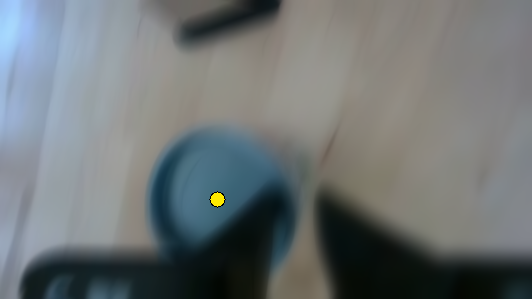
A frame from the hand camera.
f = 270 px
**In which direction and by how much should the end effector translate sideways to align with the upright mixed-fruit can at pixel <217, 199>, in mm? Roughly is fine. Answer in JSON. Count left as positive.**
{"left_mm": 31}

